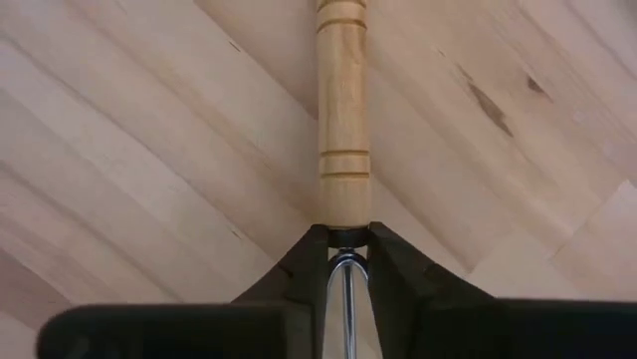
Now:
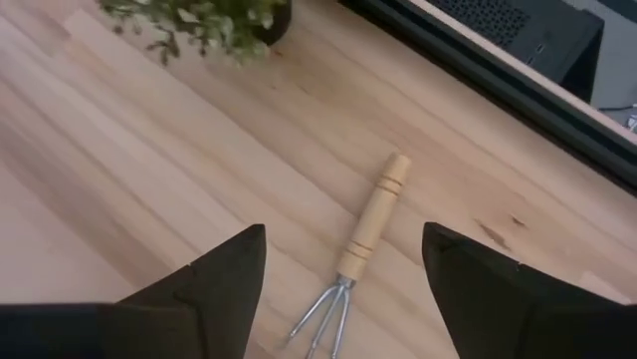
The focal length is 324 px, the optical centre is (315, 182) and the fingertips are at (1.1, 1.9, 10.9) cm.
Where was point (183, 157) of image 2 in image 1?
out of view
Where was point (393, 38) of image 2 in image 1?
out of view
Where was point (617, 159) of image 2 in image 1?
out of view
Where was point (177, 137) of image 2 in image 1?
out of view
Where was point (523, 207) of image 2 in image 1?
[547, 61]
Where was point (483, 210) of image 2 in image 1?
[481, 60]
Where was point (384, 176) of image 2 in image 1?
out of view
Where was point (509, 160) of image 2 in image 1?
out of view
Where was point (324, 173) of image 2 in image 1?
out of view
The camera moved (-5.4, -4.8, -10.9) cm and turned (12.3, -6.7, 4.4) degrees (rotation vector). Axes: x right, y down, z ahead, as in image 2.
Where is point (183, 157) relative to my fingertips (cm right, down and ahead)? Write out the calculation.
Match in image 1: out of view, so can't triangulate
Depth by eye ≈ 25.6 cm
Right of the camera = (x - centre x) · depth / focal length = (183 - 315) · 25.6 / 324 = -10.4 cm
Down from the camera = (y - centre y) · depth / focal length = (157 - 182) · 25.6 / 324 = -2.0 cm
Offset = (right, down, depth) - fingertips = (-10.4, -2.0, 25.6) - (1.1, 1.9, 10.9) = (-11.5, -3.9, 14.7) cm
Between the fingers? no
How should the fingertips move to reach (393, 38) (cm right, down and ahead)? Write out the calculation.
Match in image 1: out of view, so can't triangulate
Depth by eye ≈ 26.0 cm
Right of the camera = (x - centre x) · depth / focal length = (393 - 315) · 26.0 / 324 = 6.3 cm
Down from the camera = (y - centre y) · depth / focal length = (38 - 182) · 26.0 / 324 = -11.6 cm
Offset = (right, down, depth) - fingertips = (6.3, -11.6, 26.0) - (1.1, 1.9, 10.9) = (5.2, -13.5, 15.1) cm
Between the fingers? no
